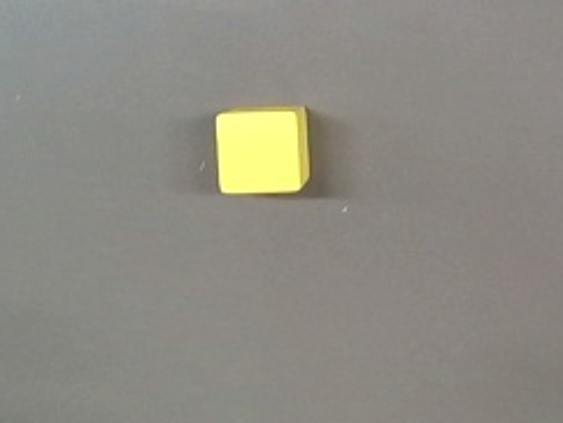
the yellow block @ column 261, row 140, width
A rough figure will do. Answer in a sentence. To grasp the yellow block @ column 261, row 140, the gripper must open about 2 in.
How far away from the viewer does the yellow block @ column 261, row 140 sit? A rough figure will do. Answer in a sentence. The image puts the yellow block @ column 261, row 140 at a depth of 21 in.
